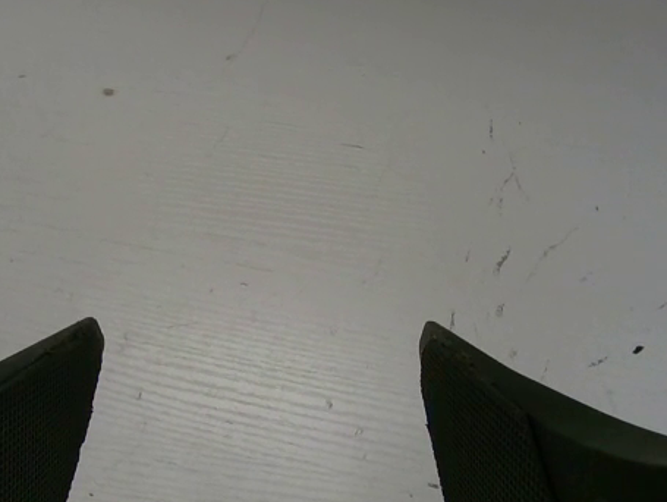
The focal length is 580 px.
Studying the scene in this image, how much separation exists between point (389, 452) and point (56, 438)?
0.149 metres

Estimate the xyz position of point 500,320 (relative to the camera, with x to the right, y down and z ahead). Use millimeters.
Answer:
(75, 32, 266)

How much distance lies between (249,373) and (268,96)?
0.162 m

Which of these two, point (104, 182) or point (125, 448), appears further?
point (104, 182)

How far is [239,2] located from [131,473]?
28.6 centimetres

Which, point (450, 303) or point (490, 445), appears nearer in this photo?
point (490, 445)

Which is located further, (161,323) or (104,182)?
(104,182)

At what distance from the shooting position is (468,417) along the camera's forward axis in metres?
0.110

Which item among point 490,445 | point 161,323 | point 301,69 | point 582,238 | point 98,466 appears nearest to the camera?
point 490,445

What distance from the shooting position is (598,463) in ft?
0.216

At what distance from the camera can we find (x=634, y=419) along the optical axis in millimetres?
247

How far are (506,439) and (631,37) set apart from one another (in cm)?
35.0

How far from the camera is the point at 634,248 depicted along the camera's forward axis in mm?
289

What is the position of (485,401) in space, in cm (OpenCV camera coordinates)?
(2.6, 2.6, 10.1)

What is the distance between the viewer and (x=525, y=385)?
0.337 feet

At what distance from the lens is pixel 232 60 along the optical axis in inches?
13.34

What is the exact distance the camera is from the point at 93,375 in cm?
13.9

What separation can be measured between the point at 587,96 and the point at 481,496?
0.294 meters

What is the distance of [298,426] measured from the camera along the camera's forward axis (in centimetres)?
23.6

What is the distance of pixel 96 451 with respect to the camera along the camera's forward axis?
225 mm

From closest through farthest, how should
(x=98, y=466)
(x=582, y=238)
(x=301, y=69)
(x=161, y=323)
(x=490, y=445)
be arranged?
(x=490, y=445) → (x=98, y=466) → (x=161, y=323) → (x=582, y=238) → (x=301, y=69)

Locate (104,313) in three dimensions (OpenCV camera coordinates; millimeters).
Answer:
(-105, 29, 255)

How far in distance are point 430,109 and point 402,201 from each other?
0.214 ft
